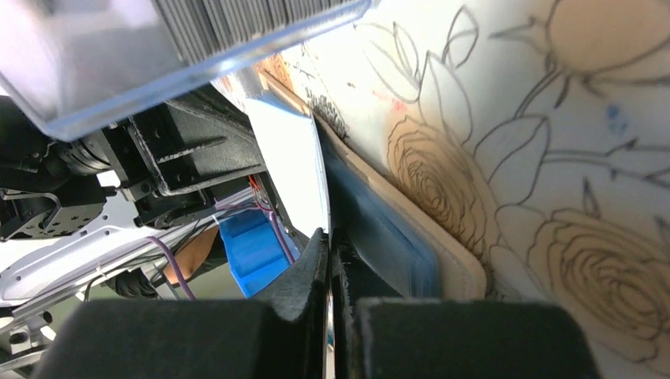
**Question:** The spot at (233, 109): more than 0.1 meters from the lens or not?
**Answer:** yes

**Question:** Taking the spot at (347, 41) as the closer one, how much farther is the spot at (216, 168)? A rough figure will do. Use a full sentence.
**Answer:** Along the optical axis, the spot at (216, 168) is offset behind the spot at (347, 41) by 0.13 meters.

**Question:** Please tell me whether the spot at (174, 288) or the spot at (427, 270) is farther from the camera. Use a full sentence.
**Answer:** Checking the spot at (174, 288) against the spot at (427, 270), the farther from the camera turns out to be the spot at (174, 288).

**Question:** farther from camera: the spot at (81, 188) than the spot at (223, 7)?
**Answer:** yes

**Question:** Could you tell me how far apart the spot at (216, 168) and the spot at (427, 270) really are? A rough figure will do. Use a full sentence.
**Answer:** From the spot at (216, 168) to the spot at (427, 270) it is 0.16 meters.

